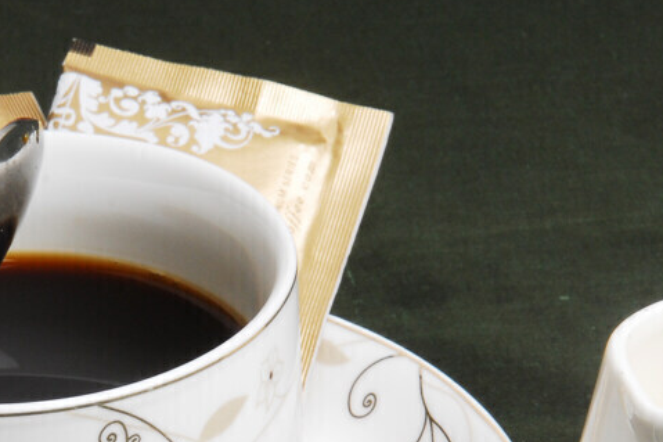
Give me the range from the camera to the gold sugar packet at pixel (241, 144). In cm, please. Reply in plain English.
The gold sugar packet at pixel (241, 144) sits 42.3 cm from the camera.

